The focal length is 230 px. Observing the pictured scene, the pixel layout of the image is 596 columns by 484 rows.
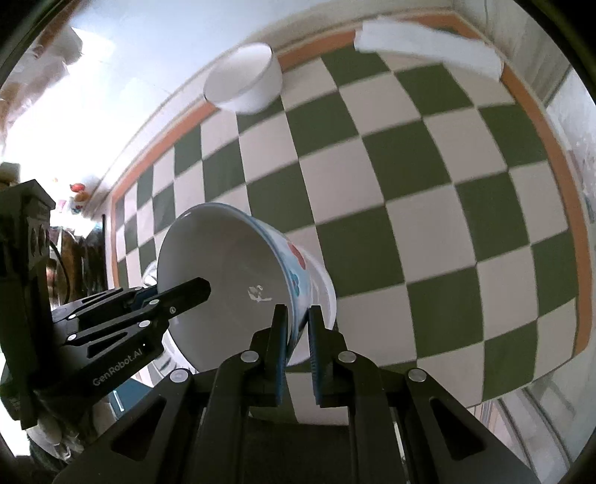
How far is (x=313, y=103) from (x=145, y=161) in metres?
0.404

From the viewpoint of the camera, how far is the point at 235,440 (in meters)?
0.041

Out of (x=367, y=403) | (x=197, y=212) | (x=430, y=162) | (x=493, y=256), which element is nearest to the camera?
(x=367, y=403)

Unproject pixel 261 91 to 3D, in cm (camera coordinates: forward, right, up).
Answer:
(23.1, -4.4, 19.9)

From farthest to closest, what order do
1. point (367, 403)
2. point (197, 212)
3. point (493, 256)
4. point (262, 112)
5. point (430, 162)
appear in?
1. point (262, 112)
2. point (430, 162)
3. point (493, 256)
4. point (197, 212)
5. point (367, 403)

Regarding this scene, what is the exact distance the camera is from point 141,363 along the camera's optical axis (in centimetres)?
8.5

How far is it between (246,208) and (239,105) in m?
0.136

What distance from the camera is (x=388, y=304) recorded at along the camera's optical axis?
0.674 feet

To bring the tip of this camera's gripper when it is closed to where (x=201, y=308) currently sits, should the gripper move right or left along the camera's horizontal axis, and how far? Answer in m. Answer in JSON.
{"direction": "left", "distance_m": 0.073}

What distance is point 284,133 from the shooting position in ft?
0.847

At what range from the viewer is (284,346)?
8.6 centimetres

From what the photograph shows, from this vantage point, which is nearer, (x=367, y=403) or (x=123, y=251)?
(x=367, y=403)

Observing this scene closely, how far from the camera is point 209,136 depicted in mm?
317

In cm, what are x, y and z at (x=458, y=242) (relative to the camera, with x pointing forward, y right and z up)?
(17.8, 15.2, 0.9)

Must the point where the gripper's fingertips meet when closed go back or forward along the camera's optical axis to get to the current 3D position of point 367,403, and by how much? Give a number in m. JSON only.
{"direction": "back", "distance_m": 0.076}

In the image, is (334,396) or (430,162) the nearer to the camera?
(334,396)

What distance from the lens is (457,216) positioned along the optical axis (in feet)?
0.585

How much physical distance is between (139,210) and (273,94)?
360 millimetres

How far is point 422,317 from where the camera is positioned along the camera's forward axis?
0.190m

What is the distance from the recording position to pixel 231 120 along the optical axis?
298mm

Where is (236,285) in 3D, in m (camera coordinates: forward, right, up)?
(0.166, -0.045, -0.024)

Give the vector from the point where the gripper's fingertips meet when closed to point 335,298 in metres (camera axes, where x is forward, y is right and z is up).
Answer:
(0.095, 0.037, -0.009)

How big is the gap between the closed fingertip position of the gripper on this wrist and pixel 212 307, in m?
0.074

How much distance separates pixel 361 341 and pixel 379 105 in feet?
0.847

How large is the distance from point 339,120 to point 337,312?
0.212 meters

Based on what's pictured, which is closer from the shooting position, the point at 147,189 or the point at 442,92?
the point at 442,92

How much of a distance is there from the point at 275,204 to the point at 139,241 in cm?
33.1
